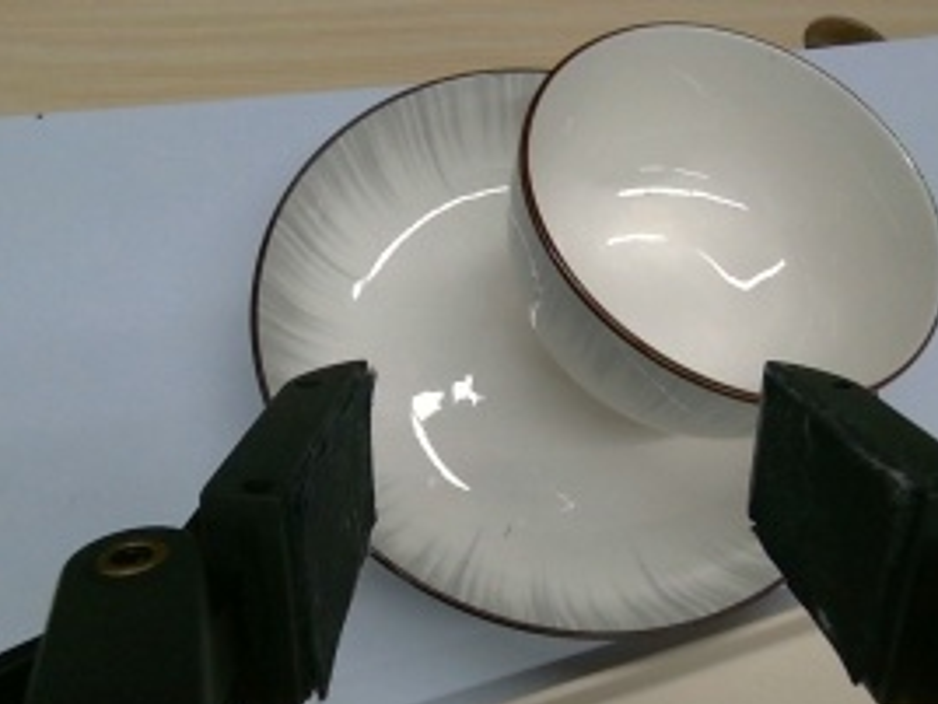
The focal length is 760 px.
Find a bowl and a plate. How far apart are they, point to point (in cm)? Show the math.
Bowl: at (729, 225), depth ≈ 23.7 cm
Plate: at (561, 516), depth ≈ 21.9 cm
Gap in the image plane ≈ 10.3 cm
Depth gap = 23.7 - 21.9 = 1.8 cm
Total distance = √(gap in the image plane² + depth gap²) = √(10.3² + 1.8²) = 10.5 cm
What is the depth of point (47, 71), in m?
0.279
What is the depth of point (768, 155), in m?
0.226
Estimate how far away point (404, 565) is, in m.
0.182
